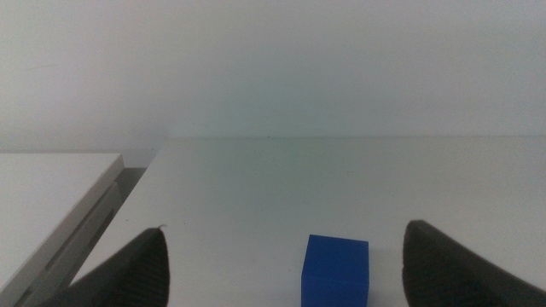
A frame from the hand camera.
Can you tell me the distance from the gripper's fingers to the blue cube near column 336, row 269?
Approx. 19.0 cm.
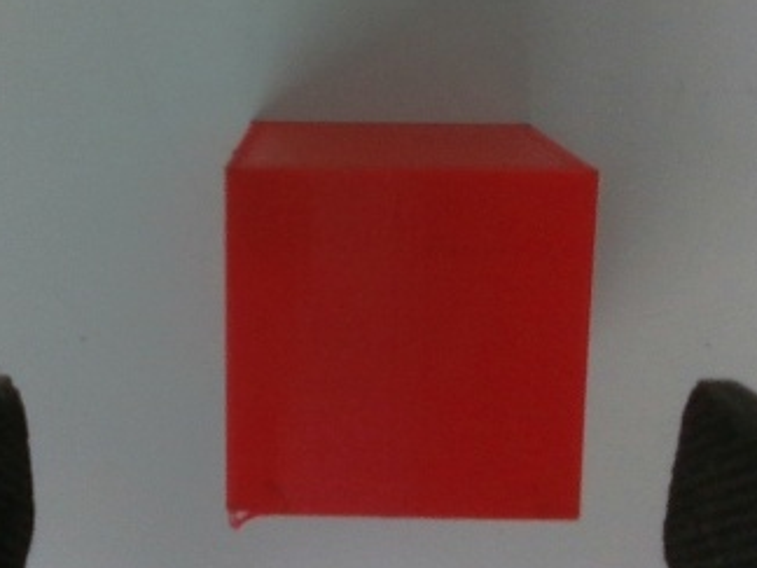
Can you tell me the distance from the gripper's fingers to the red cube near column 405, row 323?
Approx. 3.1 cm.
